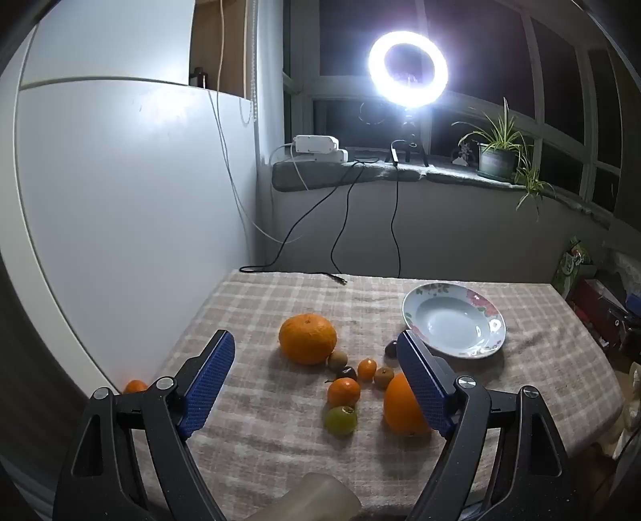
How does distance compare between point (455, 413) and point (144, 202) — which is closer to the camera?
point (455, 413)

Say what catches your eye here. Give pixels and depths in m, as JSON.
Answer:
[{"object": "smaller", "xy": [366, 368], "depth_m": 0.280}, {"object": "large orange", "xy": [308, 338], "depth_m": 0.290}]

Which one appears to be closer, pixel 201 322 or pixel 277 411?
pixel 277 411

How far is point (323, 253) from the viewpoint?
0.76m

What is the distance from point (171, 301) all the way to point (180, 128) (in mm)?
281

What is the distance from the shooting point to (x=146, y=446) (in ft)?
0.57

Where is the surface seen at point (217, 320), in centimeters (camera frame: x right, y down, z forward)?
(-16.4, 8.9, 38.3)

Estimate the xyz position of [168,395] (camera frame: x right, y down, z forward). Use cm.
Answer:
(-5.0, 4.3, 6.4)

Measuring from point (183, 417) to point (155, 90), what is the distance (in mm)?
385

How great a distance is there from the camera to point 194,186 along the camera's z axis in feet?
1.26

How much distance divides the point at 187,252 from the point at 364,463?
0.40 metres

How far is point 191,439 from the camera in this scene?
0.652 feet

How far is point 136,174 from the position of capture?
0.24 metres

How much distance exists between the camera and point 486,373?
0.26 m

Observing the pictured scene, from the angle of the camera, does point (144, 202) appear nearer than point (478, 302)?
Yes

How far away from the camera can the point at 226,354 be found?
0.333 ft

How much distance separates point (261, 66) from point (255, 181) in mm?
372

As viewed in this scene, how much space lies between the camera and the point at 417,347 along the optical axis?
0.306 ft
